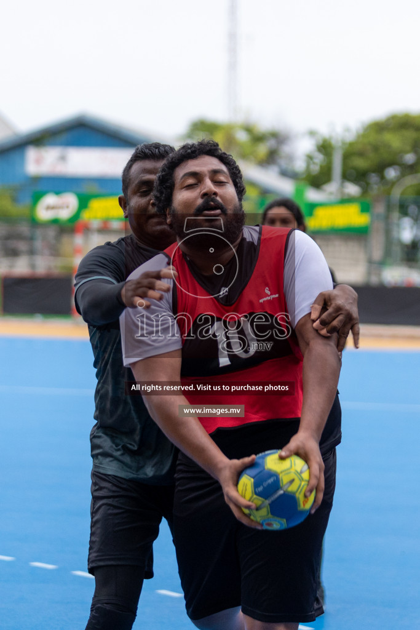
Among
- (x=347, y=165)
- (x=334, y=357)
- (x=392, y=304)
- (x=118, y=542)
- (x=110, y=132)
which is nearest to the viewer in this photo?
(x=334, y=357)

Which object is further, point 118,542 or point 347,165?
point 347,165

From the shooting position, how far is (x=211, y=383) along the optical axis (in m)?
2.40

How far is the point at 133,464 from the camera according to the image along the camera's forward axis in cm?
281

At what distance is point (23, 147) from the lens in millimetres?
36406

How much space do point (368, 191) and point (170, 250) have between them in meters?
46.6

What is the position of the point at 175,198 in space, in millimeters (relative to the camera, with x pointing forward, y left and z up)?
(2459, 109, 370)

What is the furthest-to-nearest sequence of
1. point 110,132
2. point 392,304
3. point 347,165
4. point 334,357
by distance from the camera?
point 347,165 → point 110,132 → point 392,304 → point 334,357

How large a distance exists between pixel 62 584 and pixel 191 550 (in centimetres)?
172

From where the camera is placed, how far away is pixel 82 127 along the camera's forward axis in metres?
35.7

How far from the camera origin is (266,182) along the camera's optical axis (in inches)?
1359

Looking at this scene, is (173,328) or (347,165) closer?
(173,328)

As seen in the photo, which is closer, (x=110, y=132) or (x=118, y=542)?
(x=118, y=542)

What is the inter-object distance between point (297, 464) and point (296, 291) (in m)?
0.53

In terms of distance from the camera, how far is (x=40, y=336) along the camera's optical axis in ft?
52.7

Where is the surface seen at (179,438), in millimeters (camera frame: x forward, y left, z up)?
(2293, 91, -365)

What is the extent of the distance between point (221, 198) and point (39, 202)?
2228 centimetres

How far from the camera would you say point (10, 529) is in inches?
189

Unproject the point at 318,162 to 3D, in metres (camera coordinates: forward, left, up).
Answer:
(49.19, -6.91, 9.67)

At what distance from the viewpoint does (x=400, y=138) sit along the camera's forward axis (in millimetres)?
45531

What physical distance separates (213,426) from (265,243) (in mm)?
601

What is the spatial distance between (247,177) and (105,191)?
652 centimetres

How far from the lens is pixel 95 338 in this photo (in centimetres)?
294
